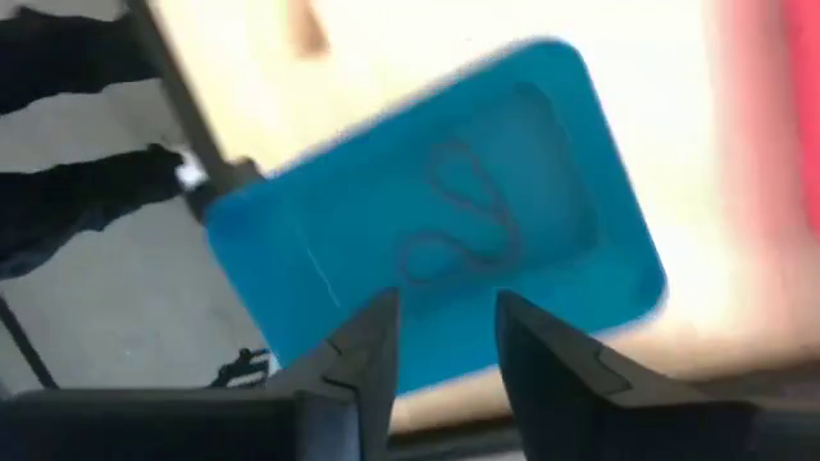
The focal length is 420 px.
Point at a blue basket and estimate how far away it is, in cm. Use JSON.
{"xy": [468, 200], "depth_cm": 23.7}
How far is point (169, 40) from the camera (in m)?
0.244
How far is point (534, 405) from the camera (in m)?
0.079
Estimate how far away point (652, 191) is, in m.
0.218
